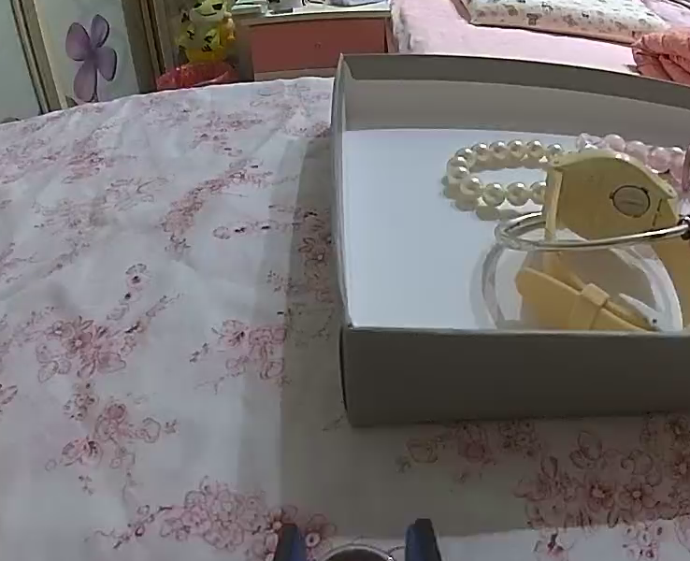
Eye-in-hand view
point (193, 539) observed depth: 12 centimetres
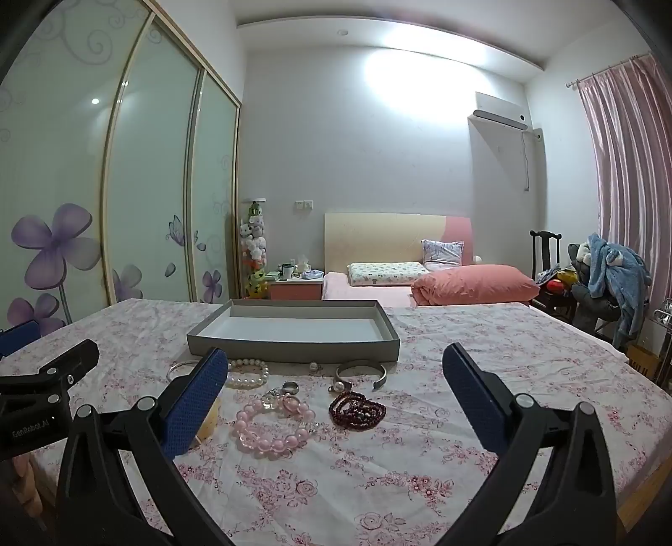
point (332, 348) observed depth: 35 centimetres
